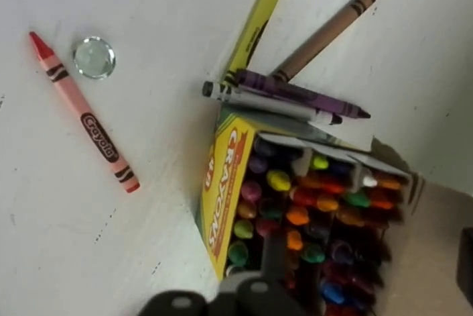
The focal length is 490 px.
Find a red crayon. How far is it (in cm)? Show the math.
Pixel: (84, 113)
Edges: (29, 31), (135, 190)
Span in the image = √((135 - 29)² + (190 - 31)²) = 191 px
True span ≈ 9.2 cm
Depth = focal length · true span / span in the image = 490 · 9.2 / 191 = 23.6 cm
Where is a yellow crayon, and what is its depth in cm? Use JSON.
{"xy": [261, 15], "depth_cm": 26.2}
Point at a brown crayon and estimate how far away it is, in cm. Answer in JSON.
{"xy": [328, 33], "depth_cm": 27.8}
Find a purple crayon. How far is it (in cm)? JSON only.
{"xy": [305, 94], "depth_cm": 27.7}
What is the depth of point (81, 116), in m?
0.250
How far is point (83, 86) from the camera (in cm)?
25.1
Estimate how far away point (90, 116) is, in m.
0.251
